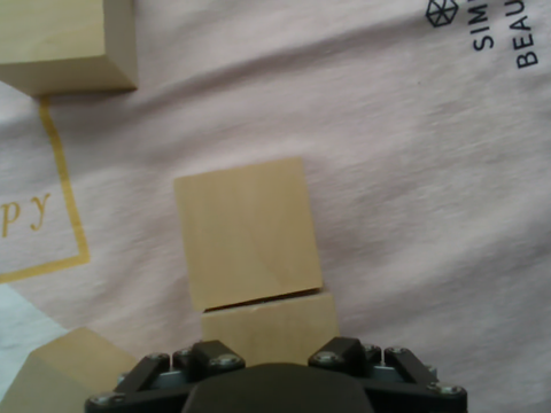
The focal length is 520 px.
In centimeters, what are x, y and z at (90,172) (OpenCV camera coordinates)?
(-10.2, -1.9, 28.9)

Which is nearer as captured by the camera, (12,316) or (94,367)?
(94,367)

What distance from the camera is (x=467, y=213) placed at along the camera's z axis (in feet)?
0.95

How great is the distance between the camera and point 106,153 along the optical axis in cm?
28.9

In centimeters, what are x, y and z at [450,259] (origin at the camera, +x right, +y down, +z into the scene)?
(9.8, 3.0, 28.8)

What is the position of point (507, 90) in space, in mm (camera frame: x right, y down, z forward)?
(132, -66, 292)

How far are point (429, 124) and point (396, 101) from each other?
0.075 ft

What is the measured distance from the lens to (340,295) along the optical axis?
28.8 cm

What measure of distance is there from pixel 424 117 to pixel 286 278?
0.13 metres

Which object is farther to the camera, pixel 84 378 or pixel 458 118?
pixel 458 118

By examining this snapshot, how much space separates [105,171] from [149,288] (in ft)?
0.23

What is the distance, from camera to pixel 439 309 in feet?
0.94

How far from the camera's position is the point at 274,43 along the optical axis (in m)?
0.29

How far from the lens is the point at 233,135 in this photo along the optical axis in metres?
0.29

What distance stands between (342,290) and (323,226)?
37 mm

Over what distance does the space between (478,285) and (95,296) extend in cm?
21.1

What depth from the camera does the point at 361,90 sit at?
0.960 ft

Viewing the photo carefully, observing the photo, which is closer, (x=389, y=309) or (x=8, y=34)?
(x=8, y=34)

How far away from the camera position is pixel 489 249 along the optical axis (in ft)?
0.95

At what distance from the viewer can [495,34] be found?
0.29 metres

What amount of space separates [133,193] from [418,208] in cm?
15.9
